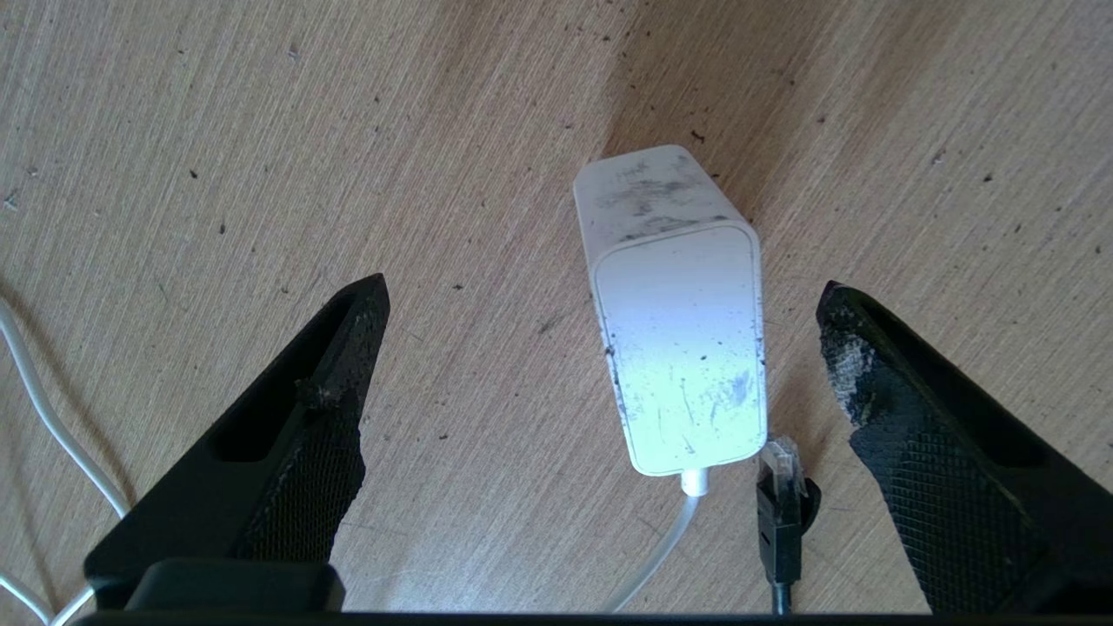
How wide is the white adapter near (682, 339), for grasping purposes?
I'd say 27 millimeters.
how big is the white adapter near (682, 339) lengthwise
Probably 67 millimeters.
